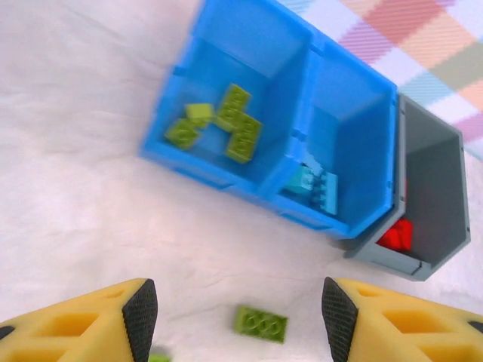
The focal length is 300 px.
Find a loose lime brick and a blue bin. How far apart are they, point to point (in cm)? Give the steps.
Loose lime brick: pixel (260, 324), depth ≈ 35.6 cm
Blue bin: pixel (317, 53), depth ≈ 38.8 cm
Offset in the image plane ≈ 35.1 cm
Depth offset = 38.8 - 35.6 = 3.2 cm
Total distance = sqrt(offset in the image plane^2 + depth offset^2) = sqrt(35.1^2 + 3.2^2) = 35.2 cm
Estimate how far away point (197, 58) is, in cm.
43.0
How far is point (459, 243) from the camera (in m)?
0.420
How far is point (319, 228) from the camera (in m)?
0.410
